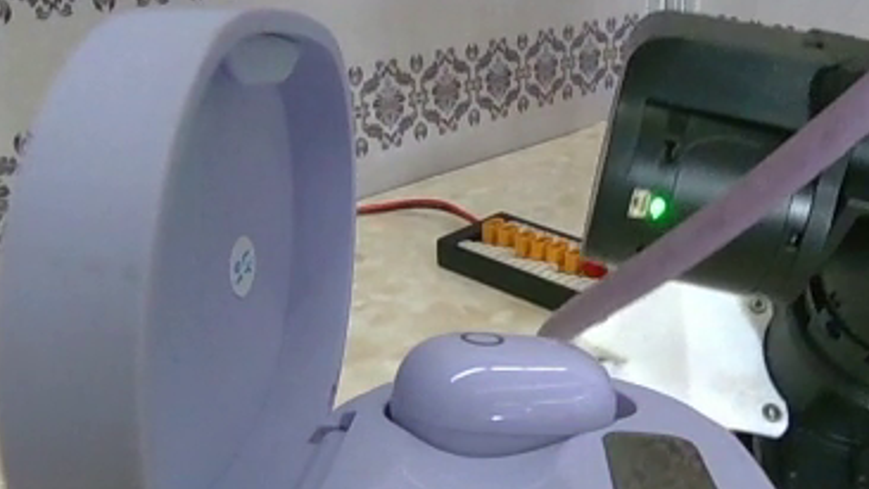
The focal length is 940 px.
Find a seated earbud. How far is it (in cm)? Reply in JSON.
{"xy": [506, 388], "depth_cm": 8.2}
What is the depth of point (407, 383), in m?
0.084
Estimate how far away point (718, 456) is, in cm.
8.0
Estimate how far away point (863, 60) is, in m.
0.235
